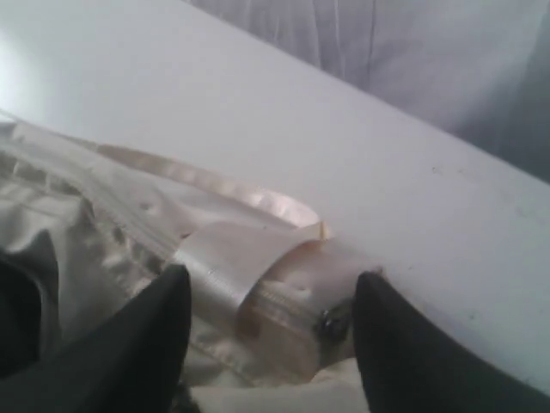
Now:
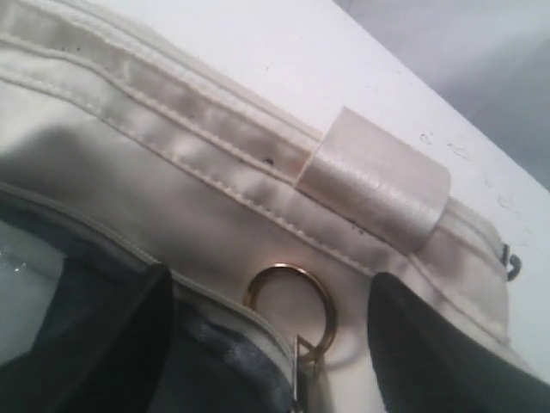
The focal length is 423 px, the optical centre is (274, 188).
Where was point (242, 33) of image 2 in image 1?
[278, 121]
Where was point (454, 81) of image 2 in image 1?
[483, 118]
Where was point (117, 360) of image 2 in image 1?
on the gripper
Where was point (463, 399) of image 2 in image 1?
on the gripper
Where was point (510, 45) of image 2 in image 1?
[517, 77]
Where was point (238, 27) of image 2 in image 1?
[274, 118]
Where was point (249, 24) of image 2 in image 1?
[283, 113]
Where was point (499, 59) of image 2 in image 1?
[514, 91]
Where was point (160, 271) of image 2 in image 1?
on the gripper
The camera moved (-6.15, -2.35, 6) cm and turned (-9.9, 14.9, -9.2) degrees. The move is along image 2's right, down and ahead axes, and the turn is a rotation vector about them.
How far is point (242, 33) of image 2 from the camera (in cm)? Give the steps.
Match in image 1: (278, 121)
Lens distortion: small
With the camera's turn undone = (278, 121) rotated by (9.9, -14.9, 9.2) degrees = (181, 32)
Parallax in x = 181 - 242 = -61 px
Pixels from centre = 181 - 274 = -93 px
Depth = (focal length × move right - pixels from centre × move ahead) / parallax = (423 × (-6.15) - (-93) × 6) / (-61) = (-2601.45 - (-558)) / (-61) = -2043.45 / (-61) = 33.5 cm
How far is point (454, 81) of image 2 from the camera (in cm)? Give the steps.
Match in image 1: (483, 118)
Lens distortion: small
With the camera's turn undone = (483, 118) rotated by (9.9, -14.9, 9.2) degrees = (378, 75)
Parallax in x = 378 - 454 = -76 px
Pixels from centre = 378 - 274 = 104 px
Depth = (focal length × move right - pixels from centre × move ahead) / parallax = (423 × (-6.15) - 104 × 6) / (-76) = (-2601.45 - 624) / (-76) = -3225.45 / (-76) = 42.4 cm
